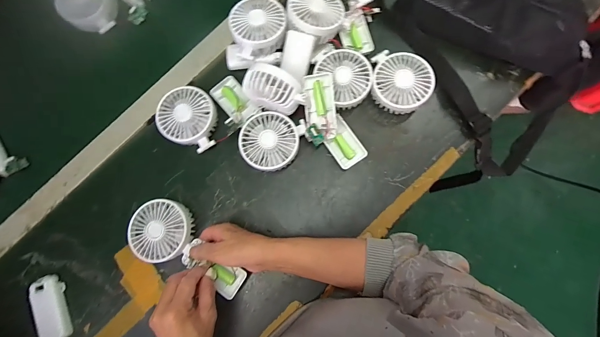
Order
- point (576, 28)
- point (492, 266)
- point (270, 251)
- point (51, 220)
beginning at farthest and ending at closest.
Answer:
point (492, 266) → point (51, 220) → point (576, 28) → point (270, 251)

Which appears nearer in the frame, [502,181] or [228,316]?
[228,316]

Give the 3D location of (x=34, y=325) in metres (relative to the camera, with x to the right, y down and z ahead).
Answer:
(-0.394, 0.233, 0.429)

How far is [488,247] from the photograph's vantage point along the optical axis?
107.5 centimetres

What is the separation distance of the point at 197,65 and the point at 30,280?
42.3 cm

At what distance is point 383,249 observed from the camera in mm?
369

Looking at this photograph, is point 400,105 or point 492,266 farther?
point 492,266

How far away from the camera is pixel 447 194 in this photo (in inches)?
44.04

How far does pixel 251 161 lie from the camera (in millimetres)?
428

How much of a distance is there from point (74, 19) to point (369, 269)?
602 mm

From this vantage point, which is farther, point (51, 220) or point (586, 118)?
point (586, 118)

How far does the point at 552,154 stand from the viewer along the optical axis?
1.152m

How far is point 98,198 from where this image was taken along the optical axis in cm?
47.4

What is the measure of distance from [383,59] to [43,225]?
60.1cm

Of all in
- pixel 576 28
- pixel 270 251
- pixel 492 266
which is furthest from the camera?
pixel 492 266

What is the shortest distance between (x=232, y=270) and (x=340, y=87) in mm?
311

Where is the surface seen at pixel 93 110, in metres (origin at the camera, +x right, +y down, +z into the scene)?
(-0.499, -0.140, 0.699)

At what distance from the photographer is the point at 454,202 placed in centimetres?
111.8

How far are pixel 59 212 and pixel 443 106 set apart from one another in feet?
2.108

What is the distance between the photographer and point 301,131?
43.9 centimetres

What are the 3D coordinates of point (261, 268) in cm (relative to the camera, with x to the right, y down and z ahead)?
(-5.1, 13.2, 38.0)

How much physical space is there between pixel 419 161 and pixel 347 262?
19.7cm

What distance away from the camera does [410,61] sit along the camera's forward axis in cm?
43.6
